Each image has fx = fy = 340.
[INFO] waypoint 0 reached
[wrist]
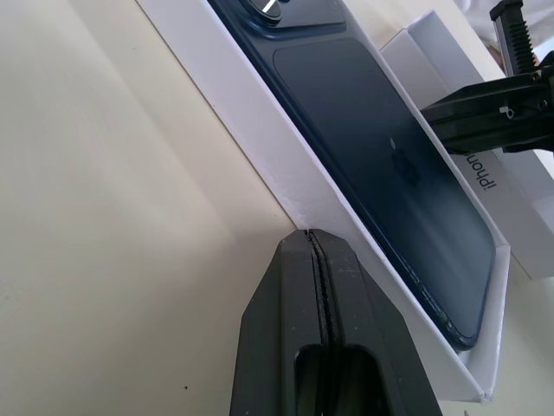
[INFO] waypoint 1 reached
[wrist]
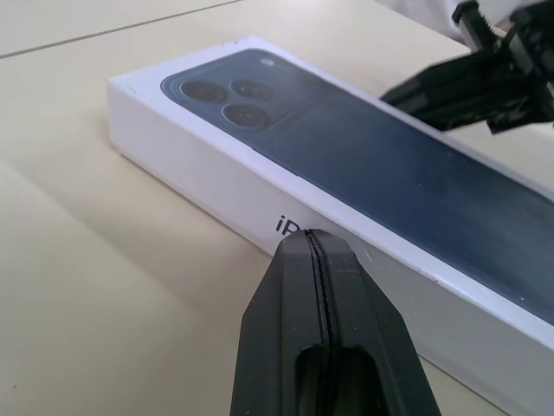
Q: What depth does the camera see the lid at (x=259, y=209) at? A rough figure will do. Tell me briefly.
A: 5 in, roughly.
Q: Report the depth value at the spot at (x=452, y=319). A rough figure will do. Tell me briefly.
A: Roughly 4 in.
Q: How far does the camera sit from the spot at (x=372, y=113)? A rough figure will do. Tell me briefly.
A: 6 in from the camera.
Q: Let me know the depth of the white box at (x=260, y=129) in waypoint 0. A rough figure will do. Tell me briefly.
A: Maybe 4 in.
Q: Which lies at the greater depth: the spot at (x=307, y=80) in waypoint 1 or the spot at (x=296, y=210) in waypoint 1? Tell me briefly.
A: The spot at (x=307, y=80) in waypoint 1 is farther.
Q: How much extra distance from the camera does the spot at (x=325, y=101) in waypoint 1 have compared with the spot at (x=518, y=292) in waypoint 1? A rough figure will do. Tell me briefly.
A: That's about 2 in.
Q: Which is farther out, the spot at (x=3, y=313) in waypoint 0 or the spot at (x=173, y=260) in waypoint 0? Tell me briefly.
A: Farther: the spot at (x=173, y=260) in waypoint 0
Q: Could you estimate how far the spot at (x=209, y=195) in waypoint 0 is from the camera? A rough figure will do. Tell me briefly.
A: About 4 in.
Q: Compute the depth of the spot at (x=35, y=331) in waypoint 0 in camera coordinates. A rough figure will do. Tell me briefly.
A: I'd say 3 in.
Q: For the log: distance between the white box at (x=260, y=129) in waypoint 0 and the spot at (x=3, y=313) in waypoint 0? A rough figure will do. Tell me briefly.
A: It's about 3 in.
